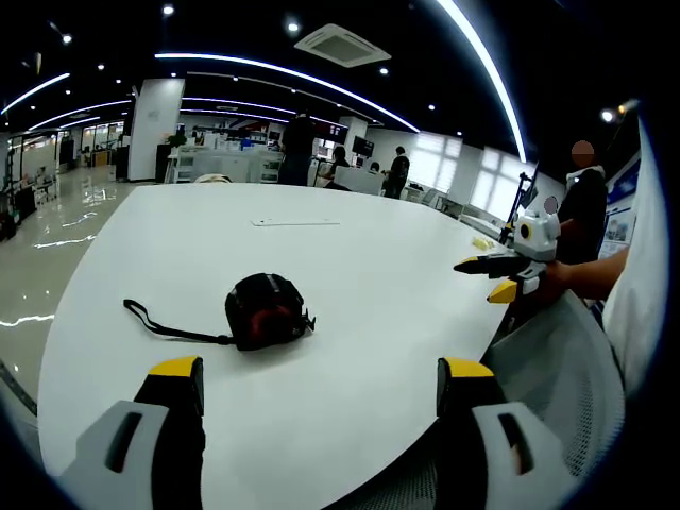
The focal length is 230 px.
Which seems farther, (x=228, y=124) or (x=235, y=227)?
(x=228, y=124)

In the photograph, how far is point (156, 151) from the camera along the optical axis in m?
3.393

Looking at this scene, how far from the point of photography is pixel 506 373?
0.801ft

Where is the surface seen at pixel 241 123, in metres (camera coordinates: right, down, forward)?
(-2.692, -4.176, 5.573)

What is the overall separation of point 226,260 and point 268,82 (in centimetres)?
576.1

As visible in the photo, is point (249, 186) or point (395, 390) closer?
point (395, 390)

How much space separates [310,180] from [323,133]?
0.923 metres

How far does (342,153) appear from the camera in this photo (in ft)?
11.394

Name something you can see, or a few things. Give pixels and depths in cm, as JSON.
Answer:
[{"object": "tape measure", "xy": [267, 310], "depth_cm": 21.5}]

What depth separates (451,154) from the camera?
5.227m

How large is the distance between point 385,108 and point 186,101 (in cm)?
575.5

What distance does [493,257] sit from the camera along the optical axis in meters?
0.304

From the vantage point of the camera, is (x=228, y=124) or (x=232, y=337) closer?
(x=232, y=337)

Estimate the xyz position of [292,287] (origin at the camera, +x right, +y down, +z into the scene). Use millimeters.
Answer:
(-40, 30, 241)

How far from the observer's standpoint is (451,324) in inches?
14.48

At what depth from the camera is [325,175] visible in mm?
3939

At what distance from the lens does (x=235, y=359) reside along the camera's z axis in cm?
21.9

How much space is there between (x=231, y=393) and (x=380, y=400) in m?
0.162
